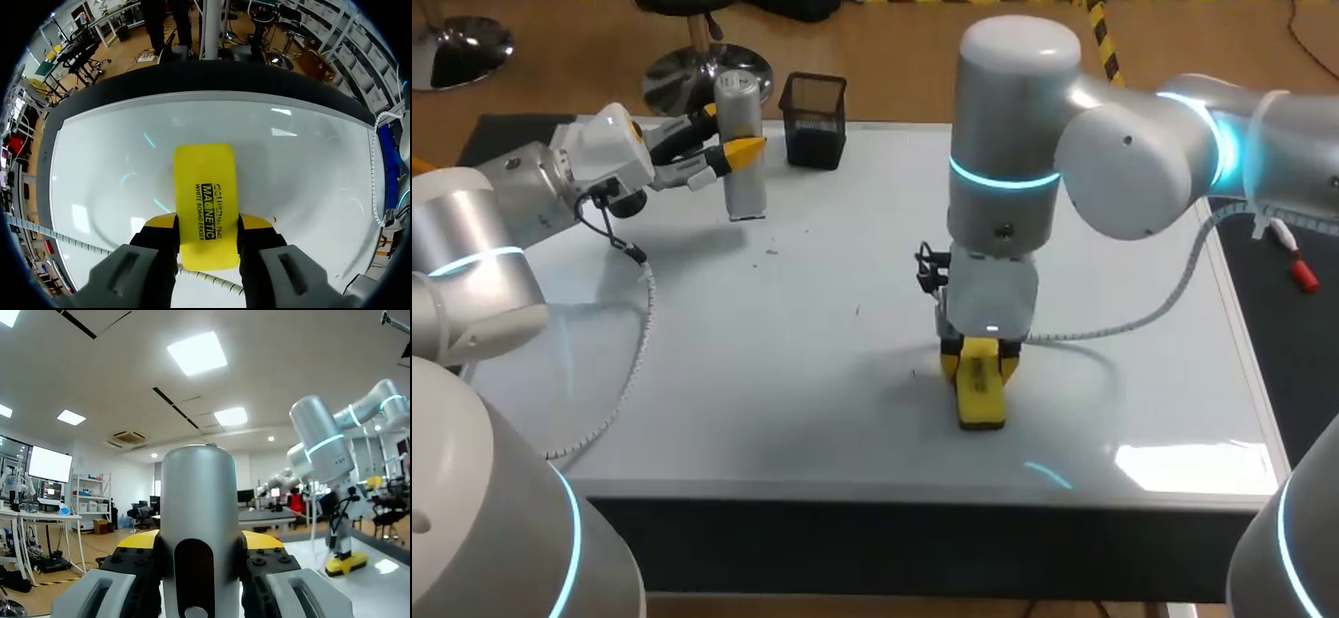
**Along the optical axis, what's the offset from point (105, 549) to point (206, 434)? Reply in plain English.**
Depth difference is 6.2 ft.

**I'd like the distance from the camera to point (157, 469). Reply in plain English.**
About 20.6 ft from the camera.

**Given point (174, 400) and point (200, 424), return the one closer to the camera. Reply in plain English.**
Closer: point (174, 400)

**Depth reading at point (230, 323)? Reply in plain English.**
It's 4.4 ft away.

